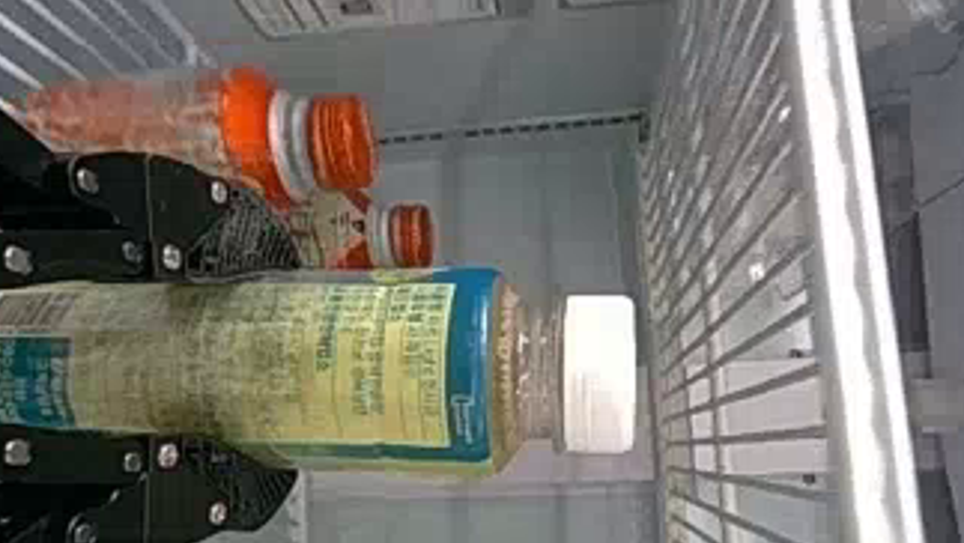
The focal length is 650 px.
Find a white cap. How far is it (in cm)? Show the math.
Pixel: (598, 371)
Edge pixels: (598, 296), (598, 452)
Apparent size = 452 − 296 = 156 px
True size ≈ 3.8 cm
Distance from the camera = focal length × true size ÷ apparent size = 650 × 3.8 ÷ 156 = 15.8 cm
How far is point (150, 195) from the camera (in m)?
0.128
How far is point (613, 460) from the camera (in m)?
0.479
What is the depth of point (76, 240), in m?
0.111
